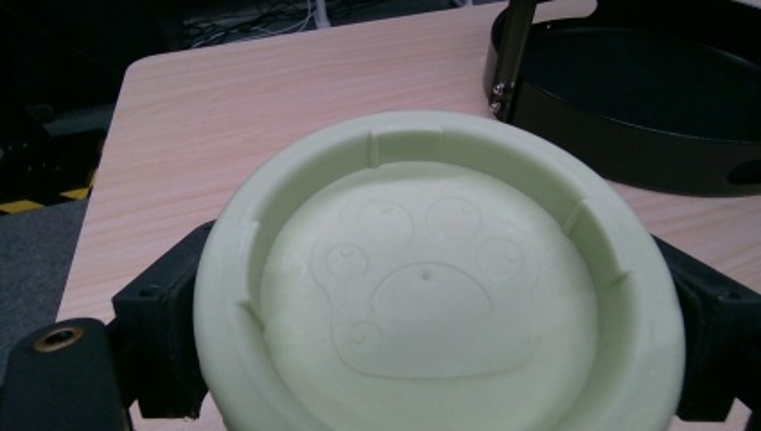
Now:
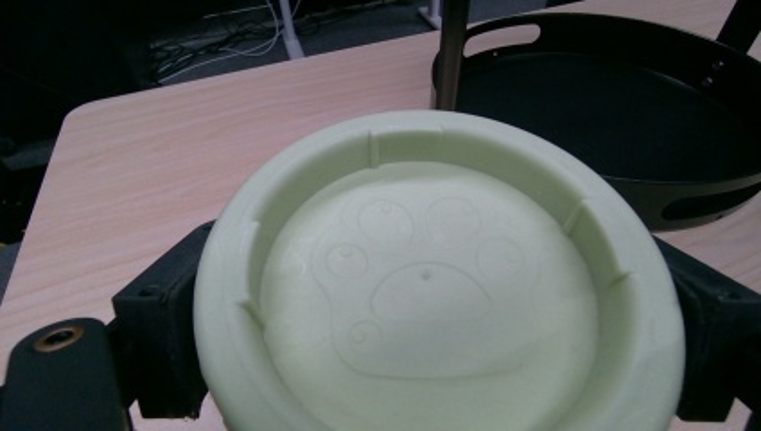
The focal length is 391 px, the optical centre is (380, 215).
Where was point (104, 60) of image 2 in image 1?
[142, 32]
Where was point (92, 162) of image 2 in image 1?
[155, 109]
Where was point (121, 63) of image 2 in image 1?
[157, 36]
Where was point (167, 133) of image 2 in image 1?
[225, 86]
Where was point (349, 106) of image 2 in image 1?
[401, 70]
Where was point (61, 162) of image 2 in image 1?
[126, 108]
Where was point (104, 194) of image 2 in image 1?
[169, 138]
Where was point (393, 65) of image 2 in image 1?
[444, 34]
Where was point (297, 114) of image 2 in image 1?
[350, 74]
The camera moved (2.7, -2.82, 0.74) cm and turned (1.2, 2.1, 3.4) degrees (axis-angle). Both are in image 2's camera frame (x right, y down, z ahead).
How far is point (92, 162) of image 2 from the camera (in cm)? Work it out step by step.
Same point in image 1: (155, 109)
Lens distortion: small
Corrected for the turn = (155, 109) rotated by (-1.2, -2.1, -3.4) degrees = (131, 130)
Disparity in x = 131 - 92 = 39 px
Pixels from centre = 131 - 380 = -249 px
Depth = (focal length * move right - pixels from centre * move ahead) / disparity = (391 * 2.7 - (-249) * 0.74) / 39 = (1055.7 - (-184.26)) / 39 = 1239.96 / 39 = 31.8 cm
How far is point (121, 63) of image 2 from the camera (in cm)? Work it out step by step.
Same point in image 1: (157, 36)
Lens distortion: small
Corrected for the turn = (157, 36) rotated by (-1.2, -2.1, -3.4) degrees = (130, 56)
Disparity in x = 130 - 121 = 9 px, too small to triangulate
Depth ≈ 137.8 cm
